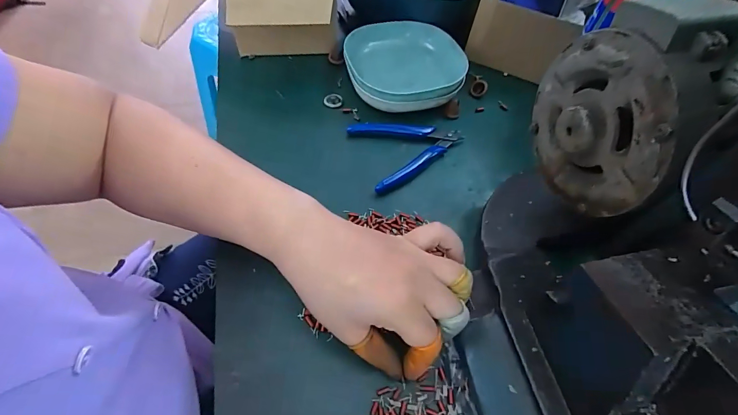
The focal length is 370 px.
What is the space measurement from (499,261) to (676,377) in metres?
0.126

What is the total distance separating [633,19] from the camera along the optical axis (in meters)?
0.215

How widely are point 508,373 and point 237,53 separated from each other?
1.498 feet

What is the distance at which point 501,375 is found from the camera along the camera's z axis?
0.259m

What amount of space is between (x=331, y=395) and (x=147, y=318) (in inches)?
5.40

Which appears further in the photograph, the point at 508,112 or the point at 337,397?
the point at 508,112

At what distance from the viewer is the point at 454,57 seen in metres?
0.425

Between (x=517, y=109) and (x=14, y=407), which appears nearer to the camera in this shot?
(x=14, y=407)

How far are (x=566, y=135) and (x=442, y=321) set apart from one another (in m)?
0.158

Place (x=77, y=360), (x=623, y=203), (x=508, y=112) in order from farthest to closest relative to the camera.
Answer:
(x=508, y=112) > (x=623, y=203) > (x=77, y=360)

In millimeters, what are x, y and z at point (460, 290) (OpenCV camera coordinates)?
(62, 56, 251)

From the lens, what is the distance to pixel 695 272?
0.205m

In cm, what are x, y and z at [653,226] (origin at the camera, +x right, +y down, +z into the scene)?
(18.5, 1.2, 24.2)

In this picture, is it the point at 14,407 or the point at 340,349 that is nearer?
the point at 14,407

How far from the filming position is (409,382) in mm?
273

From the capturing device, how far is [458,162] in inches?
15.41

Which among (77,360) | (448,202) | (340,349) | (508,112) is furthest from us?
(508,112)

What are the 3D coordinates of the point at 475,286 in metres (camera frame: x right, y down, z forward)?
(0.086, 0.064, 0.302)

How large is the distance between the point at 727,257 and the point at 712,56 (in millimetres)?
113

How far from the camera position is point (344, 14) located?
510mm

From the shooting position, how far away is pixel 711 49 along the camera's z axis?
204mm

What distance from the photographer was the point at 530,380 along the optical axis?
0.250 m
